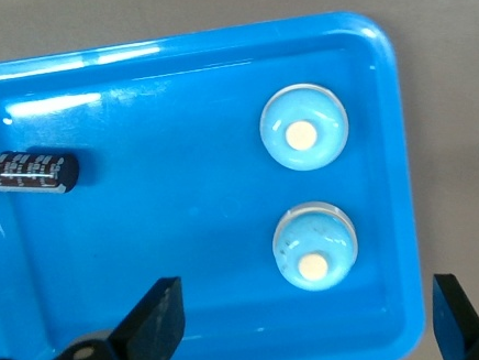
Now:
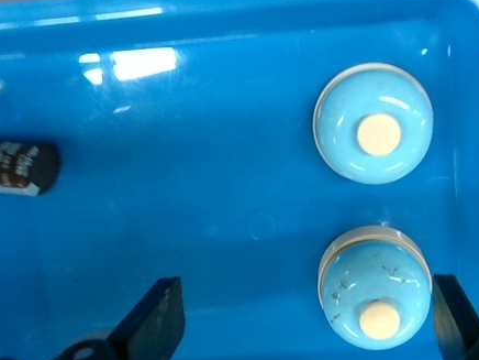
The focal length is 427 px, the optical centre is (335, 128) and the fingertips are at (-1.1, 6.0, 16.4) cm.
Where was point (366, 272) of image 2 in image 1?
[303, 234]
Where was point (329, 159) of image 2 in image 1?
[273, 155]
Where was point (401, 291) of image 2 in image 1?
[328, 245]
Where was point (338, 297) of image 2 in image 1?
[285, 253]
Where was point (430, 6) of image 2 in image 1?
[336, 41]
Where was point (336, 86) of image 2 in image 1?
[273, 102]
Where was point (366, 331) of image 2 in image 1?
[304, 275]
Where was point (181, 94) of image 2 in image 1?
[165, 113]
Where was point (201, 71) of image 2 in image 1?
[178, 95]
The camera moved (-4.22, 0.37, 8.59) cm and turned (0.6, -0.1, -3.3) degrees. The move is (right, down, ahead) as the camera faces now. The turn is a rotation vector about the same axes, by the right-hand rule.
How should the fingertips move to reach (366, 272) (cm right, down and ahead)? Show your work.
Same point in image 1: (303, 234)
Lens distortion: small
Corrected for the turn = (303, 234) rotated by (-0.6, 0.1, 3.3) degrees = (297, 237)
Disparity in x = 297 - 366 = -69 px
Pixels from centre = 297 - 335 = -38 px
Depth = (focal length * move right - pixels from centre * move ahead) / disparity = (427 * (-4.22) - (-38) * 8.59) / (-69) = (-1801.94 - (-326.42)) / (-69) = -1475.52 / (-69) = 21.4 cm
Right of the camera = (x - centre x) * depth / focal length = (366 - 335) * 21.4 / 427 = 1.6 cm
Down from the camera = (y - centre y) * depth / focal length = (272 - 128) * 21.4 / 427 = 7.2 cm
From the fingertips = (right, down, depth) - fingertips = (1.6, 7.2, 21.4) - (-1.1, 6.0, 16.4) = (2.7, 1.2, 5.0) cm
Is that point where the fingertips would close? no
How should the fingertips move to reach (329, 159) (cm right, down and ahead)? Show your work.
Same point in image 1: (273, 155)
Lens distortion: small
Corrected for the turn = (273, 155) rotated by (-0.6, 0.1, 3.3) degrees = (272, 156)
Disparity in x = 272 - 329 = -57 px
Pixels from centre = 272 - 335 = -63 px
Depth = (focal length * move right - pixels from centre * move ahead) / disparity = (427 * (-4.22) - (-63) * 8.59) / (-57) = (-1801.94 - (-541.17)) / (-57) = -1260.77 / (-57) = 22.1 cm
Right of the camera = (x - centre x) * depth / focal length = (329 - 335) * 22.1 / 427 = -0.3 cm
Down from the camera = (y - centre y) * depth / focal length = (159 - 128) * 22.1 / 427 = 1.6 cm
From the fingertips = (right, down, depth) - fingertips = (-0.3, 1.6, 22.1) - (-1.1, 6.0, 16.4) = (0.8, -4.4, 5.7) cm
Is that point where the fingertips would close? no
